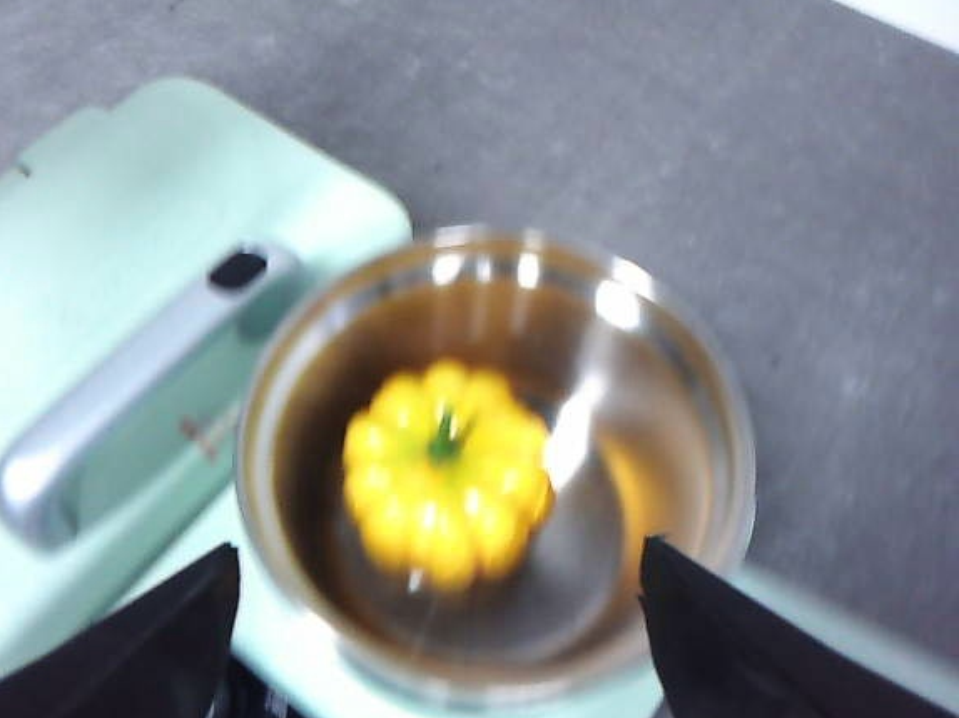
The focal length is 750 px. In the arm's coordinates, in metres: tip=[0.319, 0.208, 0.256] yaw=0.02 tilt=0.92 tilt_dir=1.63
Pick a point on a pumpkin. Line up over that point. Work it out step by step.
Pumpkin: pixel (445, 471)
Going straight down, the gripper lands at: (456, 671)
Error right in the image ≈ -0.005 m
Error up in the image ≈ 0.071 m
Image right, in the arm's axes = (cos(yaw), sin(yaw)) = (cos(0.02), sin(0.02)) = (1.000, 0.020)
Image up, in the arm's axes = (-sin(yaw), cos(yaw)) = (-0.020, 1.000)
Move = error right * image right + error up * image up = -0.005 * (1.000, 0.020) + 0.071 * (-0.020, 1.000) = (-0.006, 0.071) m
New position = tip + move = (0.319, 0.208) + (-0.006, 0.071) = (0.313, 0.279) m
Length of the move = sqrt((-0.006)^2 + 0.071^2) = 0.071 m
Lined up already (within 0.02 m)? 0.071 >= 0.02, so no
